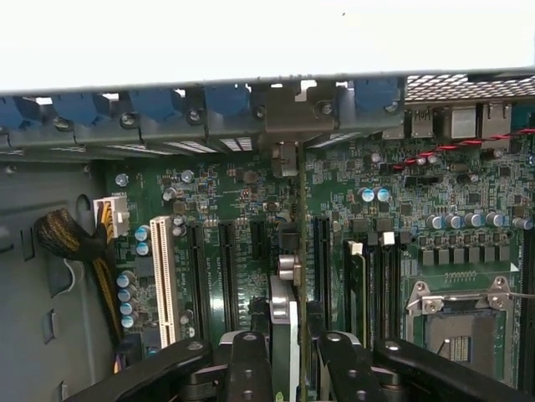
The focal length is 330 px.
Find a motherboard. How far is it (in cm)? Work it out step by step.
Position in the image: (415, 255)
Endpoints: (116, 253), (523, 260)
Apparent span = √((523 − 116)² + (260 − 253)²) = 407 px
Actual span ≈ 27.4 cm
Depth = focal length × actual span / apparent span = 330 × 27.4 / 407 = 22.2 cm
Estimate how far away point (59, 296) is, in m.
0.17
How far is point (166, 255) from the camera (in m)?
0.20
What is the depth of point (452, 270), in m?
0.22
